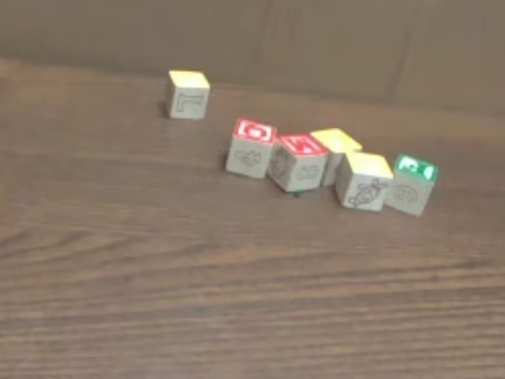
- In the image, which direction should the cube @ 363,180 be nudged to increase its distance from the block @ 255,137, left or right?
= right
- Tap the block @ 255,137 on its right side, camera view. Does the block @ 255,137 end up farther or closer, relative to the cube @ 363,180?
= farther
